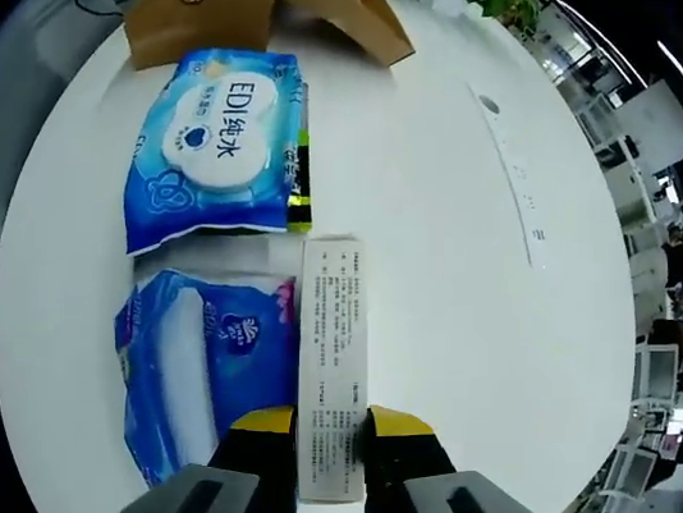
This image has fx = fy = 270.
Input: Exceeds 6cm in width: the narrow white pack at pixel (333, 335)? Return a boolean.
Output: false
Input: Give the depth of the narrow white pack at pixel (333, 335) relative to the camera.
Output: 10.8cm
